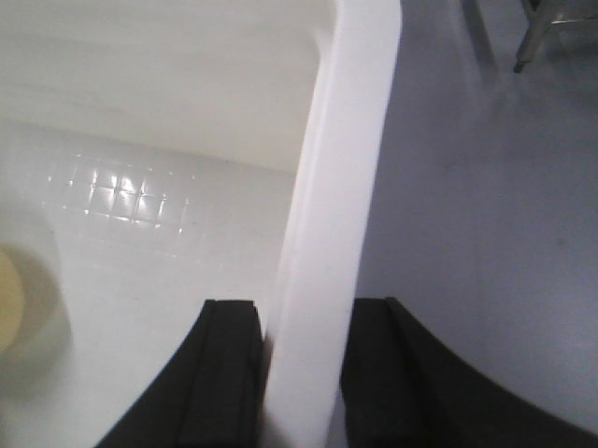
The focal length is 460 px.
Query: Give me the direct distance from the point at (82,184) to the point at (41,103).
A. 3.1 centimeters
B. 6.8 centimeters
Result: B.
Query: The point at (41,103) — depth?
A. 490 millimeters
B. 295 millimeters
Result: B.
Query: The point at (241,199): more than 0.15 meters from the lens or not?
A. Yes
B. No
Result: A.
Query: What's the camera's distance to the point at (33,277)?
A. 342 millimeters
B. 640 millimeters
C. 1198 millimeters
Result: A.
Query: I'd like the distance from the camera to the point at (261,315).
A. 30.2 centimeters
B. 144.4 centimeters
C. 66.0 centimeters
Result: A.
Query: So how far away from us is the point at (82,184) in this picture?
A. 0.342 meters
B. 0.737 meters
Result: A.
